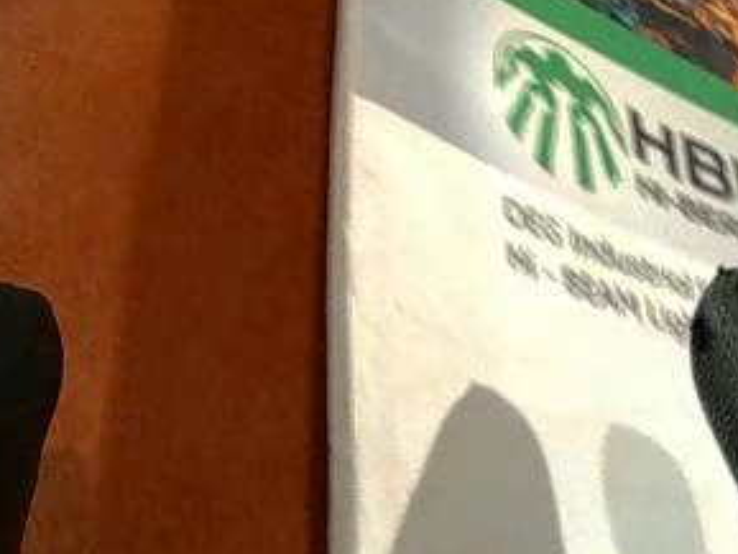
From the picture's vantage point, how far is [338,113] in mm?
142

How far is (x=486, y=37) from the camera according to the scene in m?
0.161

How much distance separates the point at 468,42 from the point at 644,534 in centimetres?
7.5

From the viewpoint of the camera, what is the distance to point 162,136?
0.157 meters

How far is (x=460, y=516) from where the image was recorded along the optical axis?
0.120 meters

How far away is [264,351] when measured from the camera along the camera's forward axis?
136 mm

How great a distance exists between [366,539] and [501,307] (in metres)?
0.039

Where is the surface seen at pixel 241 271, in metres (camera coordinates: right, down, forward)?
(-0.018, -0.001, 0.143)

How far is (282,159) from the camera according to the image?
15.3 centimetres

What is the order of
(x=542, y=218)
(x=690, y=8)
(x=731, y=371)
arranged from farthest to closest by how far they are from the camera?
1. (x=690, y=8)
2. (x=542, y=218)
3. (x=731, y=371)

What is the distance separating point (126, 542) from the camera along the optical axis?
12.6 cm

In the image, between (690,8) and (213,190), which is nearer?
(213,190)

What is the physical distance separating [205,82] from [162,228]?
0.088 feet

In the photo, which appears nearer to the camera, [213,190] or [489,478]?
[489,478]

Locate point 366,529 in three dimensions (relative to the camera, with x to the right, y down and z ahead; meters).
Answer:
(0.000, 0.027, 0.114)

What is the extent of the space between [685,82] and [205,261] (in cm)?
9.2

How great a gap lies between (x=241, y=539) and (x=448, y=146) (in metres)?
0.060

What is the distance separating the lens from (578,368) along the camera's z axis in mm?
139

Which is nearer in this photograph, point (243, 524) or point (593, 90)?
point (243, 524)

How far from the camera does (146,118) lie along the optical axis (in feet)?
0.522

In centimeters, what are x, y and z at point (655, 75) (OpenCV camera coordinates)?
(4.8, -3.4, 17.8)

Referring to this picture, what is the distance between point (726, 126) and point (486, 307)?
0.072m

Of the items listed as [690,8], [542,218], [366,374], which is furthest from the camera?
[690,8]
